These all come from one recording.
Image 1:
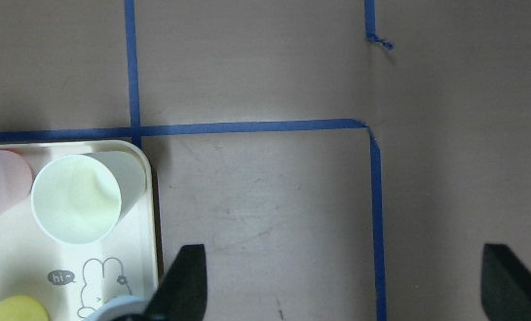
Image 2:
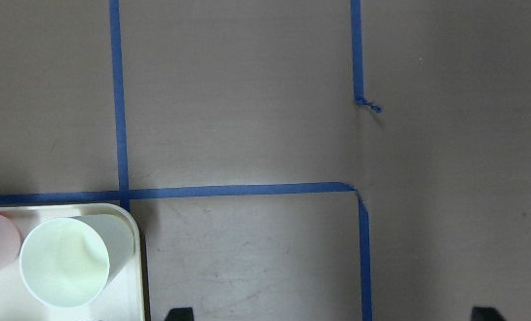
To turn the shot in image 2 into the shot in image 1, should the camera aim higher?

no

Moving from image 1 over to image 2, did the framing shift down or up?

up

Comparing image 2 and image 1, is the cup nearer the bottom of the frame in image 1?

no

